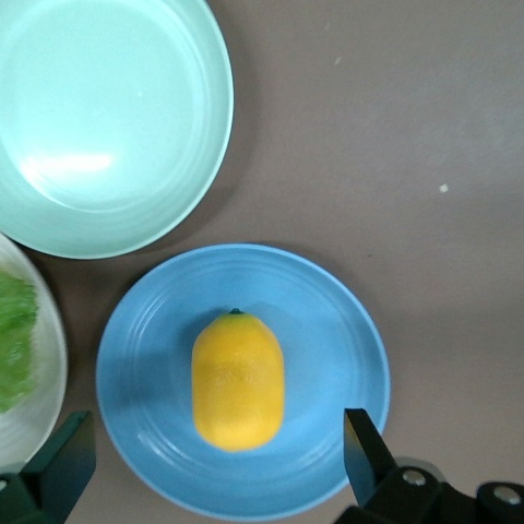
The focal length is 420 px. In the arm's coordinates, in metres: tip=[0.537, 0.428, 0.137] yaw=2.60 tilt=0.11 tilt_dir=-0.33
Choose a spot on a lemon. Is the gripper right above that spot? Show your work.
Lemon: pixel (238, 392)
Going straight down, the gripper lands at: (241, 347)
Offset right in the picture ≈ -0.002 m
Offset up in the picture ≈ -0.023 m
Picture right, in the arm's axes = (cos(yaw), sin(yaw)) = (cos(2.60), sin(2.60)) = (-0.857, 0.516)
Picture up, in the arm's axes = (-sin(yaw), cos(yaw)) = (-0.516, -0.857)
Move = offset right * picture right + offset up * picture up = -0.002 * (-0.857, 0.516) + (-0.023) * (-0.516, -0.857) = (0.014, 0.019) m
Target = tip + move = (0.537, 0.428) + (0.014, 0.019) = (0.551, 0.447) m
Distance to move = sqrt(0.014^2 + 0.019^2) = 0.024 m
Lined up (within 0.02 m)? 0.024 >= 0.02, so no
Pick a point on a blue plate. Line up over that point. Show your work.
Blue plate: pixel (335, 359)
Going straight down, the gripper lands at: (241, 347)
Offset right in the picture ≈ 0.058 m
Offset up in the picture ≈ -0.022 m
Picture right, in the arm's axes = (cos(yaw), sin(yaw)) = (cos(2.60), sin(2.60)) = (-0.857, 0.516)
Picture up, in the arm's axes = (-sin(yaw), cos(yaw)) = (-0.516, -0.857)
Move = offset right * picture right + offset up * picture up = 0.058 * (-0.857, 0.516) + (-0.022) * (-0.516, -0.857) = (-0.038, 0.049) m
Target = tip + move = (0.537, 0.428) + (-0.038, 0.049) = (0.499, 0.477) m
Distance to move = sqrt((-0.038)^2 + 0.049^2) = 0.062 m
Lined up before moving (within 0.02 m)? 0.062 >= 0.02, so no
